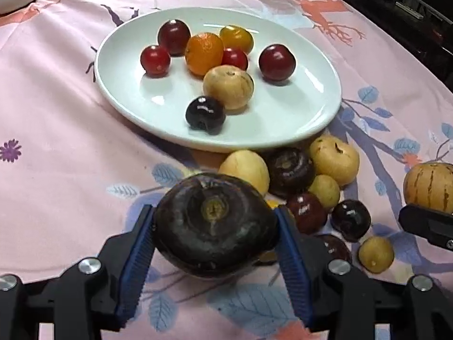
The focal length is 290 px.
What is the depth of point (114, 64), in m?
0.28
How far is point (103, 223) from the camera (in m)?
0.18
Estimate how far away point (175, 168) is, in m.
0.22
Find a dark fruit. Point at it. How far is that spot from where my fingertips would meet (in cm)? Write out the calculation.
Where the fingertips would meet: at (212, 212), depth ≈ 13.1 cm
Dark fruit: at (215, 228), depth ≈ 10.3 cm
Ahead = object depth - fingertip depth = 10.3 - 13.1 = -2.8 cm
Right of the fingertips ≈ 0.1 cm
Down from the fingertips ≈ -0.1 cm
Total distance = sqrt(ahead^2 + right^2 + down^2) = sqrt((-2.8)^2 + 0.1^2 + (-0.1)^2) = 2.8 cm
